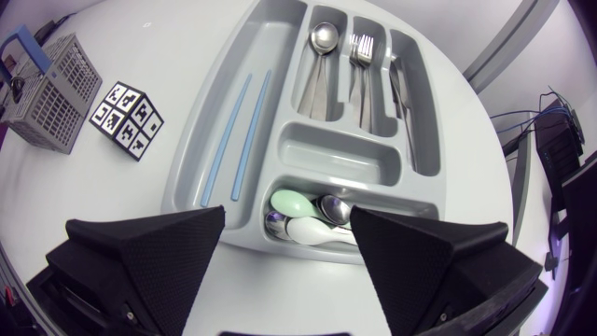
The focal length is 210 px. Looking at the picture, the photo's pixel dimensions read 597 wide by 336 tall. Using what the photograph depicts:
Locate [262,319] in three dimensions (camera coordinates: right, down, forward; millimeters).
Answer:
(-27, 159, 162)

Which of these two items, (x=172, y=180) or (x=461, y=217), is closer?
(x=172, y=180)

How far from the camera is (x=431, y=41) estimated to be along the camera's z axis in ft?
1.709

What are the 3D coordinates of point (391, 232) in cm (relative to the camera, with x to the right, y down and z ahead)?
(3.7, 2.8, 6.8)

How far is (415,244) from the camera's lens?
55mm

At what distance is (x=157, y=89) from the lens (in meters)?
0.247

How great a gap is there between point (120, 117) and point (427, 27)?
78.6cm

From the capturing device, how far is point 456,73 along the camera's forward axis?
36.5cm

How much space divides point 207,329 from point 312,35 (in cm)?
40.9

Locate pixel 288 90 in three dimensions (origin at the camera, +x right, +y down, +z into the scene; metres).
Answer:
(-0.001, -0.067, 0.205)

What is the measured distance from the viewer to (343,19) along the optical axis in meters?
0.279

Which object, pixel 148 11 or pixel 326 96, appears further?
pixel 148 11

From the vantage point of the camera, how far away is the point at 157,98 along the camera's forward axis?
241 millimetres

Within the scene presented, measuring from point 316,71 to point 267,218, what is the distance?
7.95 inches

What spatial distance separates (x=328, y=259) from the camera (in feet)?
0.546

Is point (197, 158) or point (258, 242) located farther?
point (197, 158)

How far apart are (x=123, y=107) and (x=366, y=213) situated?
23.2cm

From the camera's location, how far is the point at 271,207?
194 mm

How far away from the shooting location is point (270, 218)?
0.180 metres

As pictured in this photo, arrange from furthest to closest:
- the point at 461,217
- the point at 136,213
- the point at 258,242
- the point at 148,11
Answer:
1. the point at 148,11
2. the point at 461,217
3. the point at 136,213
4. the point at 258,242

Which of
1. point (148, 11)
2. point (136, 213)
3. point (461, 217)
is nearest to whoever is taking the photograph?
point (136, 213)

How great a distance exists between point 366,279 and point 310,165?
0.453 ft

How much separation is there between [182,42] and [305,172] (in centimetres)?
30.3
